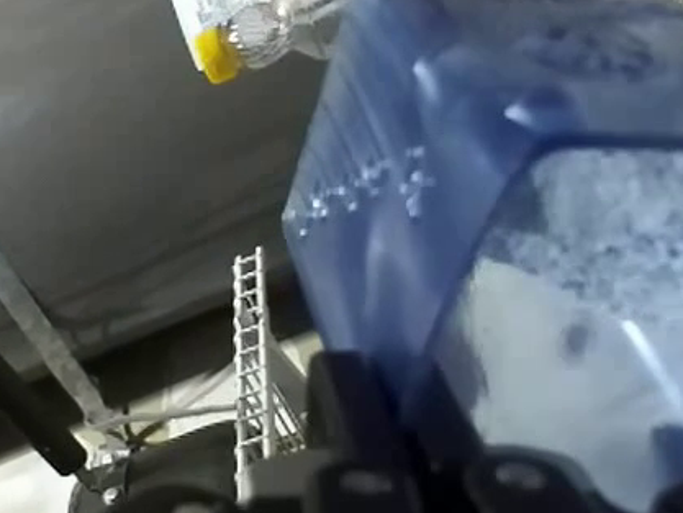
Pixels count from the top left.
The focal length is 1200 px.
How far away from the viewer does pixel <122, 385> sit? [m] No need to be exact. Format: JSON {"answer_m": 1.4}
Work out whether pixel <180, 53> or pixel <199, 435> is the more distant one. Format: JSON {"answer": "pixel <180, 53>"}
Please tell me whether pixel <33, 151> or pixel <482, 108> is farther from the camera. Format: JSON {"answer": "pixel <33, 151>"}
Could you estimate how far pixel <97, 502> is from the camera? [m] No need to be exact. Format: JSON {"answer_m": 0.8}
